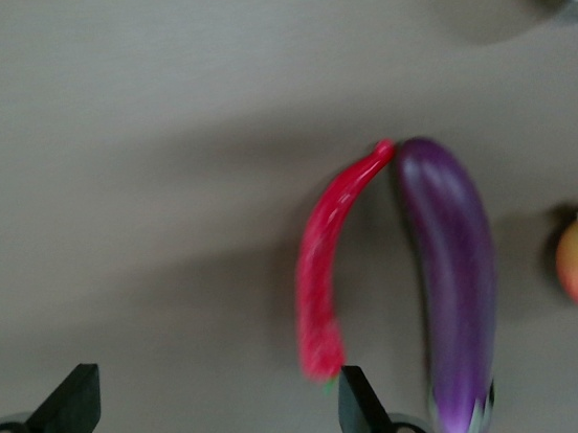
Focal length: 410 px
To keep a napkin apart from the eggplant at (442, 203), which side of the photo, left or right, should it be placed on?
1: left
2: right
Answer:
1
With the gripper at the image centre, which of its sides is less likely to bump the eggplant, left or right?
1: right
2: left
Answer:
2
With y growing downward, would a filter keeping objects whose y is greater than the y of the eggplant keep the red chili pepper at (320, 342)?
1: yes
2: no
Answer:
1
